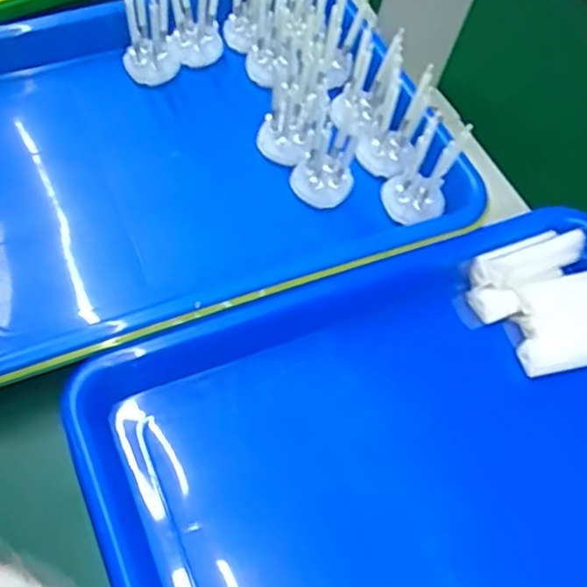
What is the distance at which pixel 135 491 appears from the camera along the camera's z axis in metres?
0.328

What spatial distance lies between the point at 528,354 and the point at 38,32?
374 millimetres

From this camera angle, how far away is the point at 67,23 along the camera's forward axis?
449 mm

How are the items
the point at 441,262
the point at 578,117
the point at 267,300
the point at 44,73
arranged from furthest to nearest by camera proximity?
the point at 578,117
the point at 44,73
the point at 441,262
the point at 267,300

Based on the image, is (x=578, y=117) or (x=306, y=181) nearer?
(x=306, y=181)

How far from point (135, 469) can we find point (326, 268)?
0.149 metres

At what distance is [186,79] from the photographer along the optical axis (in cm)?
47.4

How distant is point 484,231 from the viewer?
412 mm

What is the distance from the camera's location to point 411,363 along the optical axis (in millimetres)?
397

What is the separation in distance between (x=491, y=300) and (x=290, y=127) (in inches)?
6.36

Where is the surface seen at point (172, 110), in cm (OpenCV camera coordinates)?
(-8.7, -12.9, 46.9)

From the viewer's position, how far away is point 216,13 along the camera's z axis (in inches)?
18.37

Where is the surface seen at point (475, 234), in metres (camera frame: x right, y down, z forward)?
(0.105, -0.035, 0.410)

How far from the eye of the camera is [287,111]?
424 millimetres

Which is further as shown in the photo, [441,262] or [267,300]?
[441,262]

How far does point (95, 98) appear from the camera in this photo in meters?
0.457

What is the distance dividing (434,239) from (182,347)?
0.159 meters

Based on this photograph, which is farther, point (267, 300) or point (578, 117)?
point (578, 117)

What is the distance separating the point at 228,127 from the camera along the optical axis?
48.4 centimetres

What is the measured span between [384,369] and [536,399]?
8.5 cm

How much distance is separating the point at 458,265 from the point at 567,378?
86 millimetres

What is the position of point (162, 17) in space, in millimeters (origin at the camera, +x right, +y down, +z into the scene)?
(-88, -184, 441)

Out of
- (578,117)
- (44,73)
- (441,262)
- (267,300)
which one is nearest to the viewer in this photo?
(267,300)
